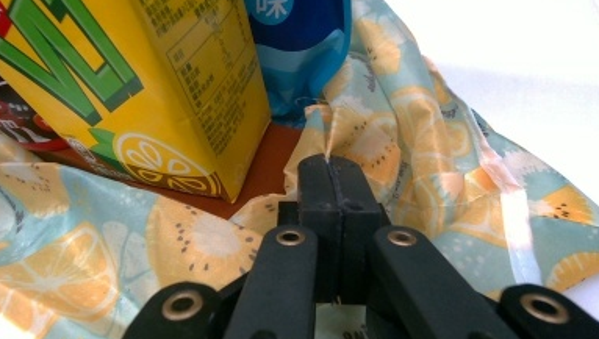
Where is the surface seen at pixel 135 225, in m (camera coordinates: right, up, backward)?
(-0.045, -0.015, -0.092)

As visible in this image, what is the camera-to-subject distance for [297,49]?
0.129m

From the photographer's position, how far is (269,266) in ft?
0.202

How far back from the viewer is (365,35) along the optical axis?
118mm

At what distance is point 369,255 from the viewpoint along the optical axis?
0.073 metres

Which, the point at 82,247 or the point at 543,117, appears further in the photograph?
the point at 543,117

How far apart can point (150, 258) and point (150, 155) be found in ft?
0.106

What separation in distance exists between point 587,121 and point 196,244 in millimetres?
225

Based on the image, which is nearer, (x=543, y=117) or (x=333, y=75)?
(x=333, y=75)

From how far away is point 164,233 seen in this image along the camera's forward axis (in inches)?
3.44

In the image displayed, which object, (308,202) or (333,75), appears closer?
(308,202)

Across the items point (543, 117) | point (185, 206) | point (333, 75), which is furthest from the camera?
point (543, 117)

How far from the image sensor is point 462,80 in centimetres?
22.8

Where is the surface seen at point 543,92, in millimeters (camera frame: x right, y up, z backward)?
(153, 48, -212)

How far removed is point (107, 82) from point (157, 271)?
0.049 metres

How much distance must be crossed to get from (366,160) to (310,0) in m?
0.060

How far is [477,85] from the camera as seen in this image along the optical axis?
22.4cm

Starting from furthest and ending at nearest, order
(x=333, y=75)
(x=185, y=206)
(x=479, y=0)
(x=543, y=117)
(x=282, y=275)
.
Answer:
(x=479, y=0) > (x=543, y=117) > (x=333, y=75) > (x=185, y=206) > (x=282, y=275)

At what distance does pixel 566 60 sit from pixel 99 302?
29.4 centimetres

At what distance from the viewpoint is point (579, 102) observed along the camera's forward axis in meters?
0.204

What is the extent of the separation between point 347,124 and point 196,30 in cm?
4.9

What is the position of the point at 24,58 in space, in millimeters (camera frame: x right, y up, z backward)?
(-71, 29, -86)

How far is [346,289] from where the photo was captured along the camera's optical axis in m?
0.078
